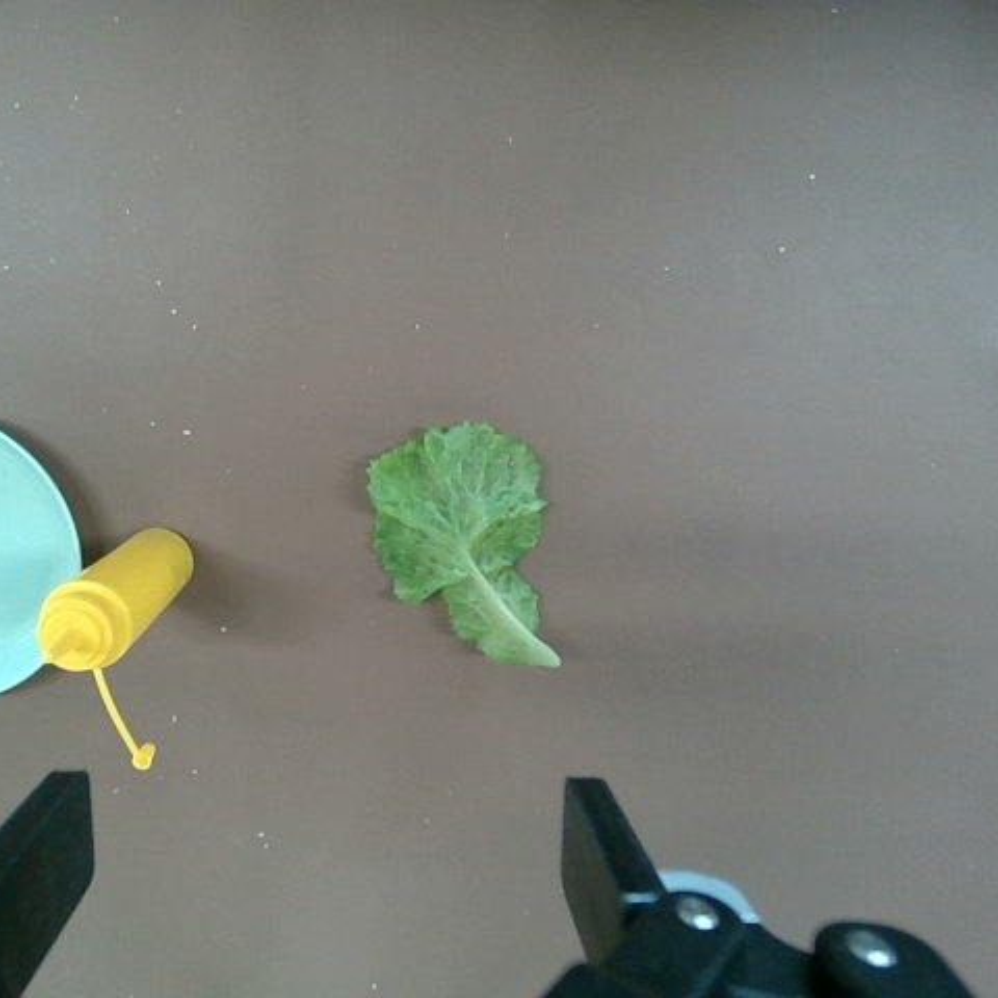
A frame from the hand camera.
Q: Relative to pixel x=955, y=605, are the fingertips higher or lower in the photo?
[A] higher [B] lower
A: [B] lower
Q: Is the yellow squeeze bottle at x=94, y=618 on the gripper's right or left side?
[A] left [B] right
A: [A] left
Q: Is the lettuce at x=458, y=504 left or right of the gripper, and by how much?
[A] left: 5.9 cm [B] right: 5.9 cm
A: [B] right: 5.9 cm
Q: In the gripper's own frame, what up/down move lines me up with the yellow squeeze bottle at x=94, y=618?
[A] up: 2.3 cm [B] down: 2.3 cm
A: [B] down: 2.3 cm
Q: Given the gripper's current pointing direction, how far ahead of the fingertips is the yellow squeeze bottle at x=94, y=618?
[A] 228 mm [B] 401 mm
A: [A] 228 mm
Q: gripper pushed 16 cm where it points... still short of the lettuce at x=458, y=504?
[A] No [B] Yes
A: [B] Yes
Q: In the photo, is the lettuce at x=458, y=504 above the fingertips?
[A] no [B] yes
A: [B] yes
